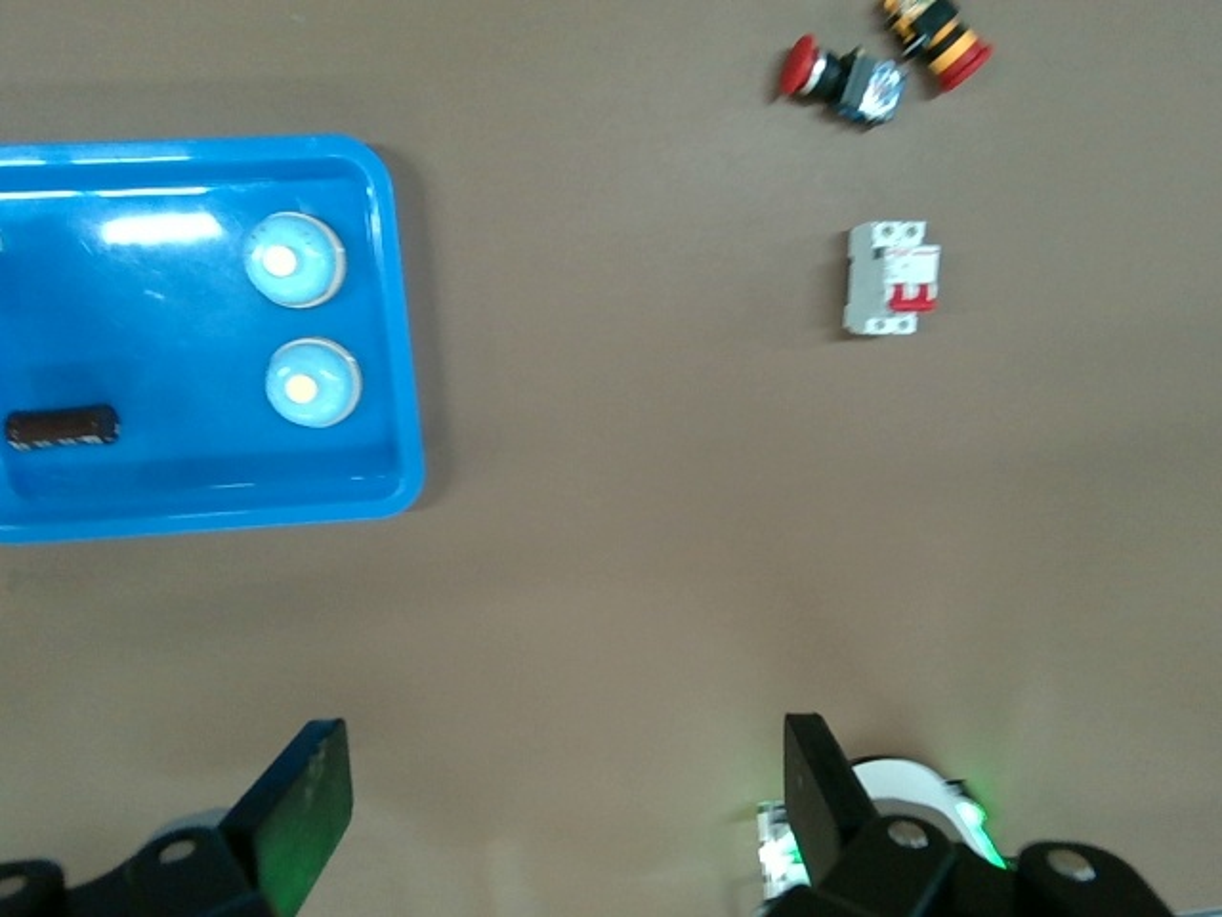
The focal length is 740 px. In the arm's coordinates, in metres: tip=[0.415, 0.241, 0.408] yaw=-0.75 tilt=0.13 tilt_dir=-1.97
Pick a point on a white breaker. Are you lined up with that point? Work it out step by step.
White breaker: at (892, 266)
Where the gripper would land: (569, 410)
Offset right in the image ≈ 0.218 m
Offset up in the image ≈ 0.105 m
Image right, in the arm's axes = (cos(yaw), sin(yaw)) = (cos(-0.75), sin(-0.75)) = (0.732, -0.682)
Image up, in the arm's axes = (-sin(yaw), cos(yaw)) = (0.682, 0.732)
Move = offset right * image right + offset up * image up = 0.218 * (0.732, -0.682) + 0.105 * (0.682, 0.732) = (0.231, -0.072) m
New position = tip + move = (0.415, 0.241) + (0.231, -0.072) = (0.646, 0.169) m
Length of the move = sqrt(0.231^2 + (-0.072)^2) = 0.242 m
Lined up (within 0.02 m)? 0.242 >= 0.02, so no
